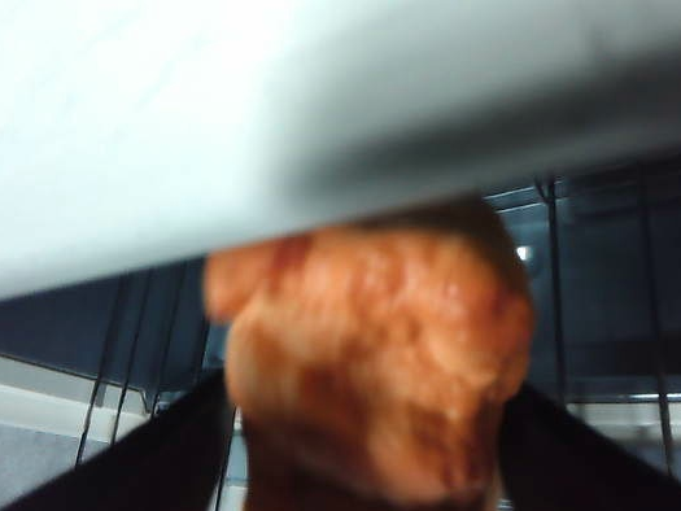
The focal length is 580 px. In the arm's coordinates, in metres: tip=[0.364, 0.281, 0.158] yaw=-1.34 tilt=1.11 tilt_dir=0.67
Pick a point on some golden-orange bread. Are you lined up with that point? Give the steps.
Golden-orange bread: pixel (379, 339)
Where the gripper would land, going straight down: (361, 386)
Offset right in the picture ≈ 0.028 m
Offset up in the picture ≈ -0.007 m (measured parallel to the ground, though from here the point appears above the landing spot)
Picture right, in the arm's axes = (cos(yaw), sin(yaw)) = (cos(-1.34), sin(-1.34)) = (0.229, -0.973)
Picture up, in the arm's axes = (-sin(yaw), cos(yaw)) = (0.973, 0.229)
Move = offset right × picture right + offset up × picture up = 0.028 × (0.229, -0.973) + (-0.007) × (0.973, 0.229) = (0.000, -0.029) m
New position = tip + move = (0.364, 0.281) + (0.000, -0.029) = (0.364, 0.252) m
Length of the move = √(0.000² + (-0.029)²) = 0.029 m
Lined up (within 0.02 m)? 0.029 ≥ 0.02, so no
